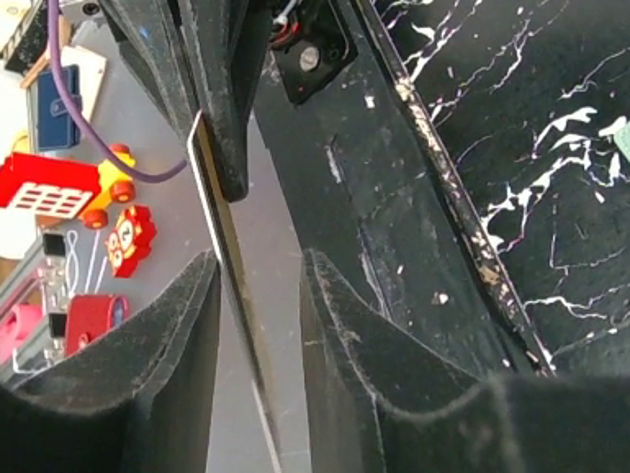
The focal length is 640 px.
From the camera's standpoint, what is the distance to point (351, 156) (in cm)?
46.0

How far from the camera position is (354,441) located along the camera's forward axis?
0.224 ft

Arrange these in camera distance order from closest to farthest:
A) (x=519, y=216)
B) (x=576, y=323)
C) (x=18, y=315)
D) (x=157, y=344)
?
(x=157, y=344) < (x=576, y=323) < (x=519, y=216) < (x=18, y=315)

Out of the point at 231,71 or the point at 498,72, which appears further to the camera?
the point at 498,72

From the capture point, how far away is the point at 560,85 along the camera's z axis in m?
0.352

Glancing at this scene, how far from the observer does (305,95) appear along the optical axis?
497 millimetres

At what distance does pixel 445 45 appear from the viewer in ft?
1.340

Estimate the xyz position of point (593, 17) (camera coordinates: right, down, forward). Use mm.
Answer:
(148, -117, 342)

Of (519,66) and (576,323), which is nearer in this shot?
(576,323)

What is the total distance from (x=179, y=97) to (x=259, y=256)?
0.354 m

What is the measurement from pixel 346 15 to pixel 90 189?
0.345m

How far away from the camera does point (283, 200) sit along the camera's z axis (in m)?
0.504

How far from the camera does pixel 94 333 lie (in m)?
0.666

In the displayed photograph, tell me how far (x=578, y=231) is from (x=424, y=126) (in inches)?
4.78

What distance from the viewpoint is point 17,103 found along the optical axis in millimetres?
2647

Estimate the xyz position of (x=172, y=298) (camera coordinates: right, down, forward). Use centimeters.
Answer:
(-2.4, 1.1, 11.0)

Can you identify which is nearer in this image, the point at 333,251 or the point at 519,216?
the point at 519,216

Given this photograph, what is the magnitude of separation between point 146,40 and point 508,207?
0.257 metres

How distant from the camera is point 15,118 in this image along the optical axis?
2.601 meters

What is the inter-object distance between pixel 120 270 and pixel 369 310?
58.1 cm

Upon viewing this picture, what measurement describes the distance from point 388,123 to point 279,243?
130 mm

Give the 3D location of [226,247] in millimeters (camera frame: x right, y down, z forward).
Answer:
(-24, 3, 173)

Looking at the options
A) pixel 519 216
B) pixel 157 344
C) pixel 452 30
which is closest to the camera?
pixel 157 344
